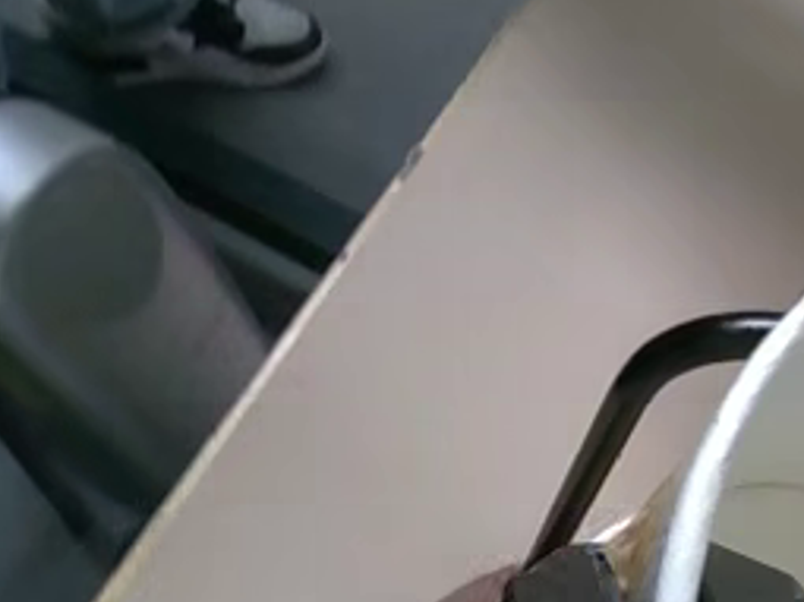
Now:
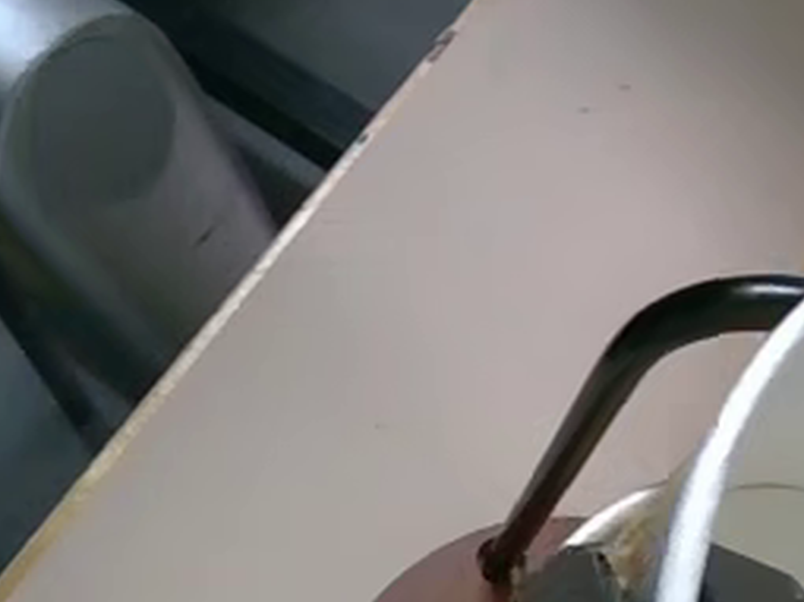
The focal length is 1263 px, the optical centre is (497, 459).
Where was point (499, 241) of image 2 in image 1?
[480, 341]
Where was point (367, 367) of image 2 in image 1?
[362, 470]
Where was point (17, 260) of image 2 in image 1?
[19, 386]
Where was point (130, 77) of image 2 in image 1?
[118, 204]
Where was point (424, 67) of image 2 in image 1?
[396, 182]
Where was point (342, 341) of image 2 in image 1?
[337, 448]
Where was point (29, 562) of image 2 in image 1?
out of view
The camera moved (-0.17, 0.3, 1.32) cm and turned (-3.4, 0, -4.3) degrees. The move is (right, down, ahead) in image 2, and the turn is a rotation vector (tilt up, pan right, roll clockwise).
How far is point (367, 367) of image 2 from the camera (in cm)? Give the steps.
In image 1: (362, 470)
Lens distortion: small
Without the rotation = (362, 470) rotated by (3.4, 0, 4.3) degrees = (364, 385)
Shift in y = 385 - 367 = 18 px
Pixels from centre = 385 - 459 = -74 px
Depth = (focal length * move down - pixels from centre * move ahead) / shift = (1263 * 0.3 - (-74) * 1.32) / 18 = (378.9 - (-97.68)) / 18 = 476.58 / 18 = 26.5 cm
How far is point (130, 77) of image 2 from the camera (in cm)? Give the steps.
In image 1: (118, 204)
Lens distortion: small
Without the rotation = (118, 204) rotated by (3.4, 0, 4.3) degrees = (136, 97)
Shift in y = 97 - 77 = 20 px
Pixels from centre = 97 - 459 = -362 px
Depth = (focal length * move down - pixels from centre * move ahead) / shift = (1263 * 0.3 - (-362) * 1.32) / 20 = (378.9 - (-477.84)) / 20 = 856.74 / 20 = 42.8 cm
